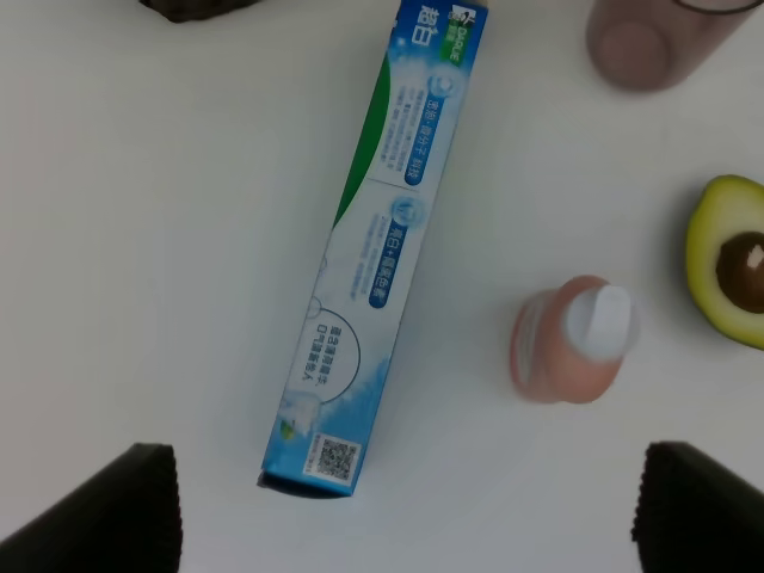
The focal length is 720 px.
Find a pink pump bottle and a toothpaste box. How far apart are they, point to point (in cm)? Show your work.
Pink pump bottle: at (574, 333), depth ≈ 28.1 cm
Toothpaste box: at (332, 393), depth ≈ 32.0 cm
Difference across the image ≈ 10.1 cm
Depth difference = 32.0 - 28.1 = 3.9 cm
Straight-line distance = √(difference across the image² + depth difference²) = √(10.1² + 3.9²) = 10.8 cm
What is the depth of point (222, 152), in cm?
39.4
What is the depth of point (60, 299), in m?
0.379
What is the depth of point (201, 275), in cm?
38.5
